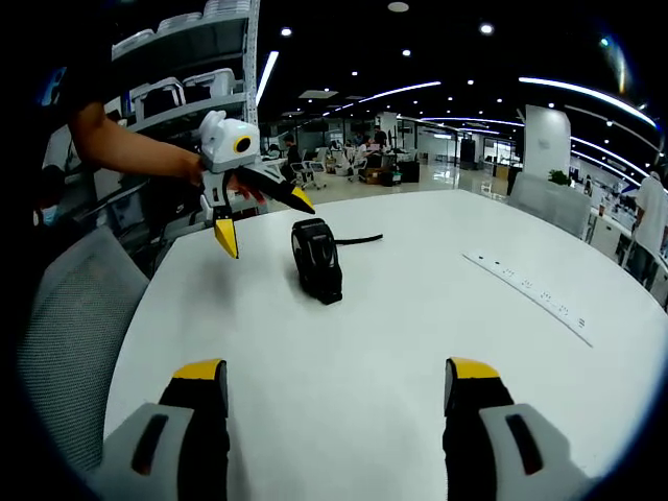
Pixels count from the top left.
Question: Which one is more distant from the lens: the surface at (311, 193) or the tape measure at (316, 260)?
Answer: the surface at (311, 193)

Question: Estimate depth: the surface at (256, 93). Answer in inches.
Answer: 31.2in

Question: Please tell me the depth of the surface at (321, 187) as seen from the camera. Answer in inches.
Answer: 177.6in

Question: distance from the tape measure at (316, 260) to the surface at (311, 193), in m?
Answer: 4.118m

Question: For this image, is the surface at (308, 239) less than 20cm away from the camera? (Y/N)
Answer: N

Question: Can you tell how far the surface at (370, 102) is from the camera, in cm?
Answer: 520.9cm

